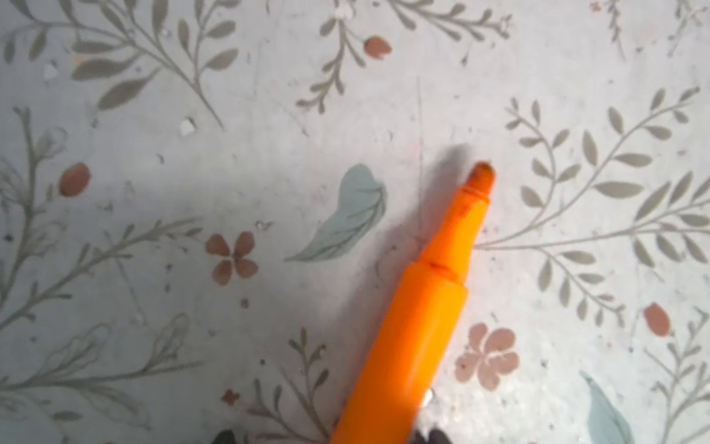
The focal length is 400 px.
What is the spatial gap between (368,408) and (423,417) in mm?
20

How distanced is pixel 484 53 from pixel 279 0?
5.1 cm

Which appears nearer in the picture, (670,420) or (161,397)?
(161,397)

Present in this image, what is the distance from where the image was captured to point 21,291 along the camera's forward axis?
0.086 m

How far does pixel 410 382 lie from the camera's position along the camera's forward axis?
9.1 cm

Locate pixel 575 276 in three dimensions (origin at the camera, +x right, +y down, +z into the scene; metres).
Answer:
(0.057, 0.013, 0.109)

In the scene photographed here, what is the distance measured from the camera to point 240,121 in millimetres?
92

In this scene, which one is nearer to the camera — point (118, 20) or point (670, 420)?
point (118, 20)

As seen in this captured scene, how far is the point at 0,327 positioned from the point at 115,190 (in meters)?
0.038

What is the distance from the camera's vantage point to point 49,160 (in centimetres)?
8.6

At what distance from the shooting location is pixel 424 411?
10.3 cm

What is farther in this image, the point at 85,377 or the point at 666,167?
the point at 666,167

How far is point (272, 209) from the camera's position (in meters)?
0.094

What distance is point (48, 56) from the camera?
3.34 inches

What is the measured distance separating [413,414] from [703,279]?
0.087 metres

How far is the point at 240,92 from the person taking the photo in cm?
9.2

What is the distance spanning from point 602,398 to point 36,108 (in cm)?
15.4

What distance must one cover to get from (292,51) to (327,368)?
0.234 feet

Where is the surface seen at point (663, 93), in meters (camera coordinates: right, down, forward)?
(0.079, -0.031, 0.110)

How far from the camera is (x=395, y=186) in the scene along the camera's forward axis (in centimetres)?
9.9

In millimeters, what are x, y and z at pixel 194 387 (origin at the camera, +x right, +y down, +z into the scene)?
(-38, 37, 93)
